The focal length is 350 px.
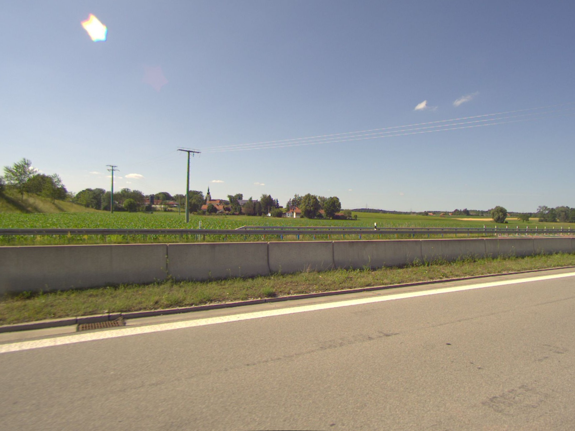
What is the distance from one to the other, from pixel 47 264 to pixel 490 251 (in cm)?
1367

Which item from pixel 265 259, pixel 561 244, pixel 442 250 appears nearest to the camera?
pixel 265 259

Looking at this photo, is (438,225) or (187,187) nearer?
(438,225)

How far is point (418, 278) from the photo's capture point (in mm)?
9085

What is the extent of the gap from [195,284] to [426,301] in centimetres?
440

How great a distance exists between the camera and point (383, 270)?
9246mm

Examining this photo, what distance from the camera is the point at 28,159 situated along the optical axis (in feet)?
258

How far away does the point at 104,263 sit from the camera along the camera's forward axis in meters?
6.70

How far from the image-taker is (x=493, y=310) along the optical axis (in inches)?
235

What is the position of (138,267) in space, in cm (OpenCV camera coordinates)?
(-293, 98, 698)

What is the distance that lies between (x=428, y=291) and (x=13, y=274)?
25.4 feet

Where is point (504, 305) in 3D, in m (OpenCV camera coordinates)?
(3.87, 1.55, 6.29)

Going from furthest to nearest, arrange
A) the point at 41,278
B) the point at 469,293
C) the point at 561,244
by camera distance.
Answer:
the point at 561,244 → the point at 469,293 → the point at 41,278

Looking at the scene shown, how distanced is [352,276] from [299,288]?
1788 mm

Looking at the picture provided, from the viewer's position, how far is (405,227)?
29.8 meters

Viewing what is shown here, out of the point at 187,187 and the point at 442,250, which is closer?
the point at 442,250

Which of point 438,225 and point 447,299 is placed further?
point 438,225

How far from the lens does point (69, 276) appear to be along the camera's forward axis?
6324mm

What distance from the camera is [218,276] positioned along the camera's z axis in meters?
7.61

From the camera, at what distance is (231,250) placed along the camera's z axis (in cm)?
801

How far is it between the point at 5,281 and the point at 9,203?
80.9 m

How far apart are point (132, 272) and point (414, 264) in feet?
24.6

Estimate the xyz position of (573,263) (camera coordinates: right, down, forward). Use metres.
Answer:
(10.70, 1.74, 13.15)
